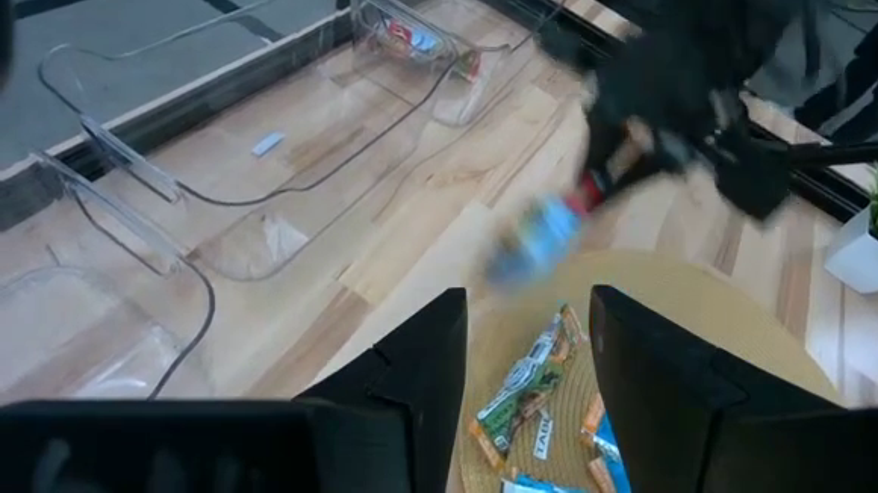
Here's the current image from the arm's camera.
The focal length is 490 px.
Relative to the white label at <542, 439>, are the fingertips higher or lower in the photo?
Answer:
higher
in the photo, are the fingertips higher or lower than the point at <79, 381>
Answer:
higher
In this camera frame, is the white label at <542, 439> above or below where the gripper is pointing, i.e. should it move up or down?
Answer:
down
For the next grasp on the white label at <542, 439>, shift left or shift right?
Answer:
right
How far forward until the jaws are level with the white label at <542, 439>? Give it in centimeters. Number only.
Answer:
18.1
